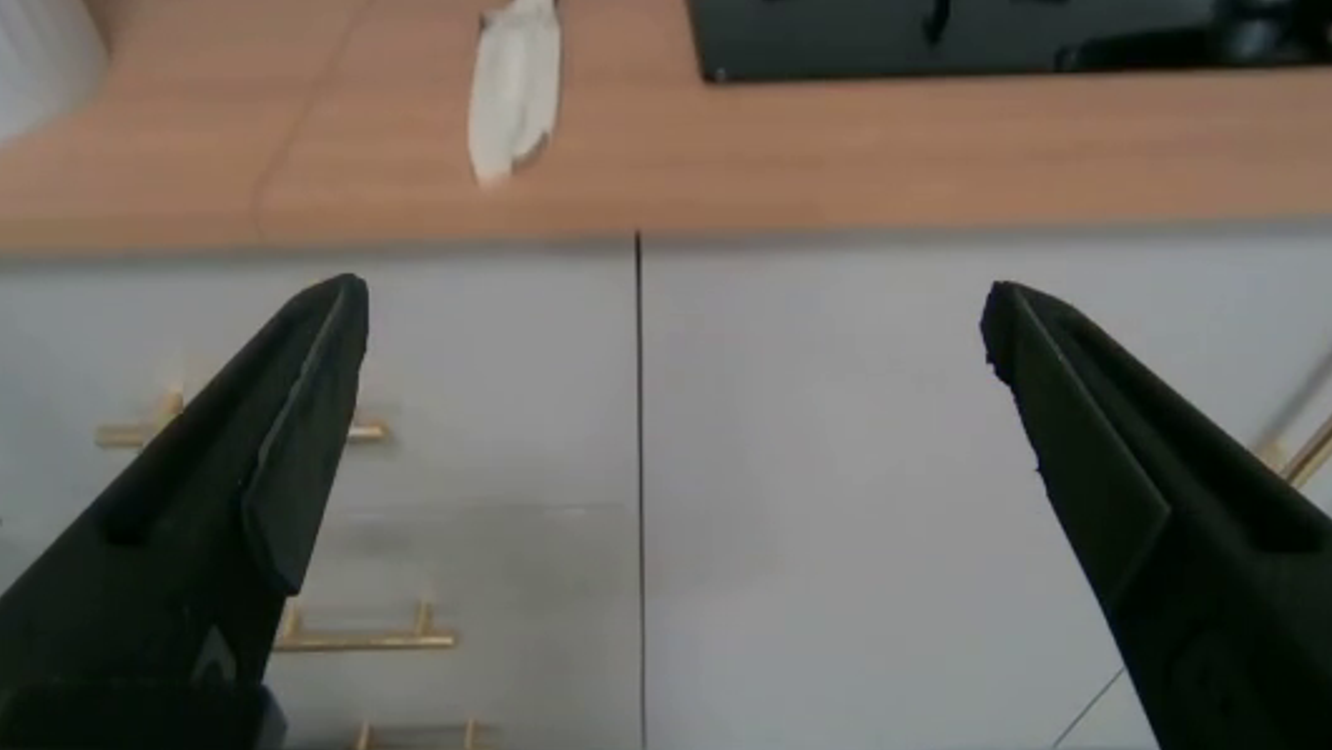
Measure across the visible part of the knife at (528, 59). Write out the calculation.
Real span ≈ 4.3 cm
Endpoints: (477, 53), (559, 63)
Span in pixels = √((559 − 477)² + (63 − 53)²) = 83 px
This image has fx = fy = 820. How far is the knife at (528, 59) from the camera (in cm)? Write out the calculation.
Depth = focal length × real span ÷ span in pixels = 820 × 4.3 ÷ 83 = 42.5 cm
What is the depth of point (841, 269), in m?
0.36
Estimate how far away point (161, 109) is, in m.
0.40
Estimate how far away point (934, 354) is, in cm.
41.1
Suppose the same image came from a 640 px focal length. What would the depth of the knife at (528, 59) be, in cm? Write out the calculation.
Depth = focal length × real span ÷ span in pixels = 640 × 4.3 ÷ 83 = 33.2 cm
